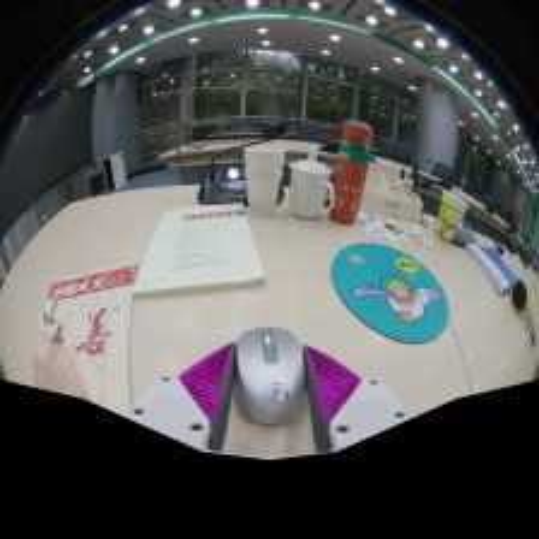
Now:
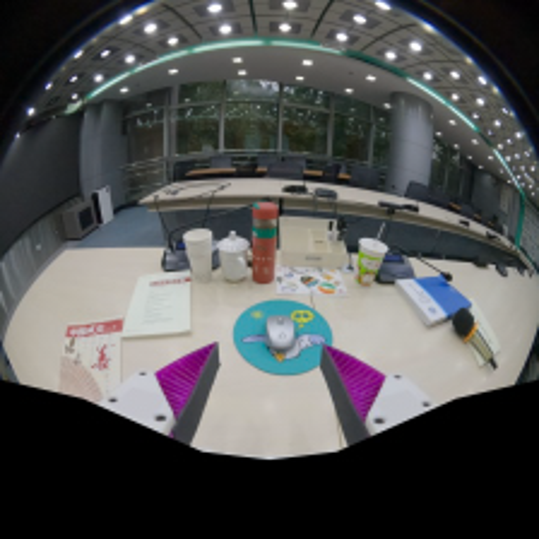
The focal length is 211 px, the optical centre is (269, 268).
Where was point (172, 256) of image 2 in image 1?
[213, 187]
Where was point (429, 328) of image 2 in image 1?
[500, 296]
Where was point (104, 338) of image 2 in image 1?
[103, 297]
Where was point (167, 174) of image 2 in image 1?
[184, 138]
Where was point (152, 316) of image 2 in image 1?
[191, 257]
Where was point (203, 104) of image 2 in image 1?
[224, 72]
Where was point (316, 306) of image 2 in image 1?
[414, 257]
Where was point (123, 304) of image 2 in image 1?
[140, 247]
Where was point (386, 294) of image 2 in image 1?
[462, 256]
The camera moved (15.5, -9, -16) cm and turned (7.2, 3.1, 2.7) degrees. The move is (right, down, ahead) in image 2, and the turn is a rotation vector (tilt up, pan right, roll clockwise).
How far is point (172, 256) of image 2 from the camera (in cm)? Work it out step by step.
In image 1: (213, 187)
Lens distortion: too large to triangulate
Depth ≈ 65.9 cm
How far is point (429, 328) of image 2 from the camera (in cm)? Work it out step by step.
In image 1: (500, 296)
Lens distortion: too large to triangulate
Depth ≈ 44.7 cm
